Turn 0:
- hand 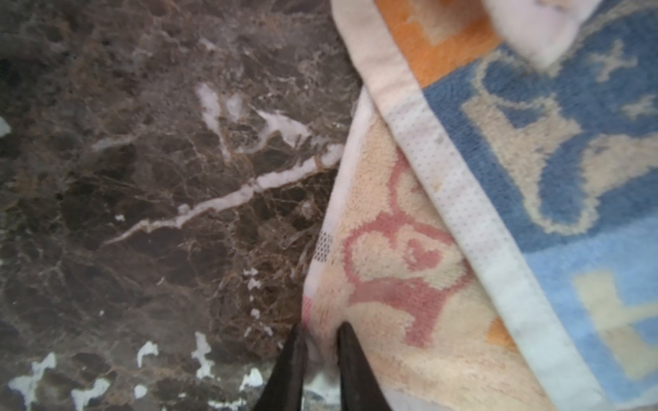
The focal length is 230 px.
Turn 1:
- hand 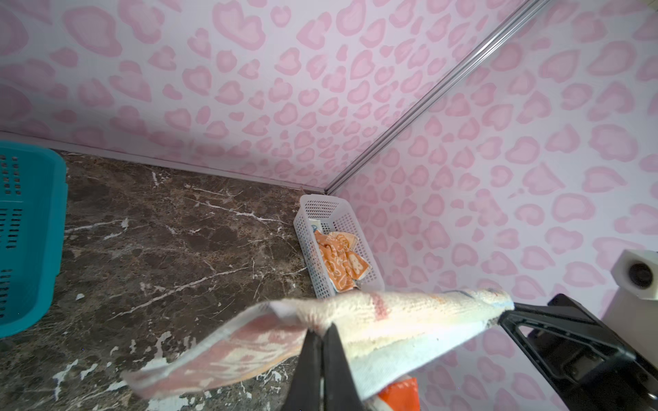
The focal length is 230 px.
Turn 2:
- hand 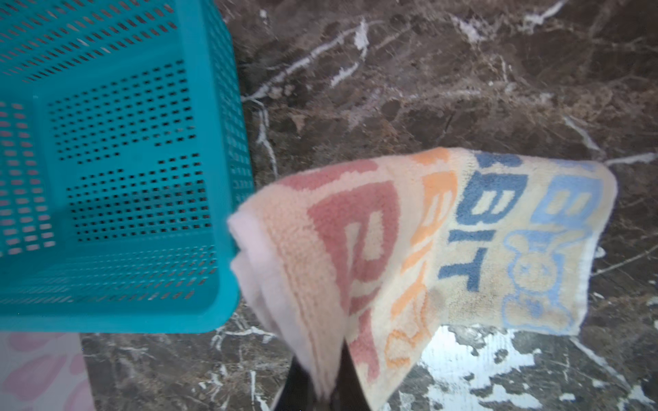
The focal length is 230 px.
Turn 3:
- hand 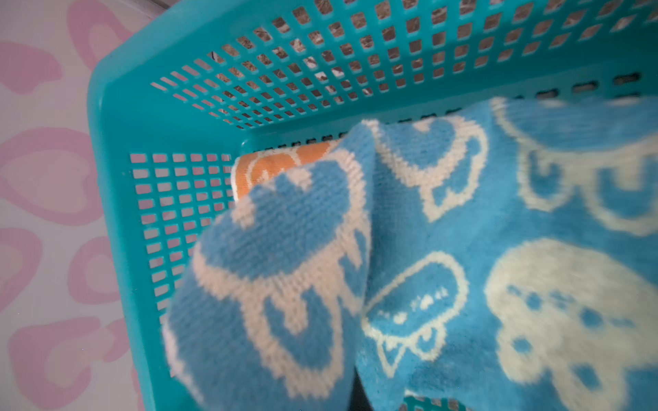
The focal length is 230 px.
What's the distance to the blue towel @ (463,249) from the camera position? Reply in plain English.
It's about 8.9cm away.
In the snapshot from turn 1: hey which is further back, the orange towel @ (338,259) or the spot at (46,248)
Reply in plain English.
the orange towel @ (338,259)
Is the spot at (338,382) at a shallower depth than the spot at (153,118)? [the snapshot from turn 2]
yes
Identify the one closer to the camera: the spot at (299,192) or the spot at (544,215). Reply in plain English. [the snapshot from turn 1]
The spot at (544,215) is closest.
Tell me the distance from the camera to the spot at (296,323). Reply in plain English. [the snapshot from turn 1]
It's roughly 9.3cm from the lens.
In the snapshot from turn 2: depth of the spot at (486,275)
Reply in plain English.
17.5cm or so.
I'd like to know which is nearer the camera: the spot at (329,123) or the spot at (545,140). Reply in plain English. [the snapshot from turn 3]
The spot at (545,140) is closest.
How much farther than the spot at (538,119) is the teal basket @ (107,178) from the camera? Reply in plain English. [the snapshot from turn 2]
By about 9.8cm.
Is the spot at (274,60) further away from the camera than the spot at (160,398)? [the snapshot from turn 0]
no
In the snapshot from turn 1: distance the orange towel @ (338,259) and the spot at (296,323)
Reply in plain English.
Just about 64.1cm.
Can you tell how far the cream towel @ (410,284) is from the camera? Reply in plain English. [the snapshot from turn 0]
It's roughly 8.7cm from the lens.
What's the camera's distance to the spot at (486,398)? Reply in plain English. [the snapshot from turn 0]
About 9.0cm.
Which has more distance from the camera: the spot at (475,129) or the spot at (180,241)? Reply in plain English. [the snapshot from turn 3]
Farther: the spot at (180,241)
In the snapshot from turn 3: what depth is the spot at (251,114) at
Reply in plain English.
Estimated at 18.3cm.
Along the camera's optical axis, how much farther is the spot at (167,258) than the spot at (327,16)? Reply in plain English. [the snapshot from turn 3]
The gap is 8.4cm.
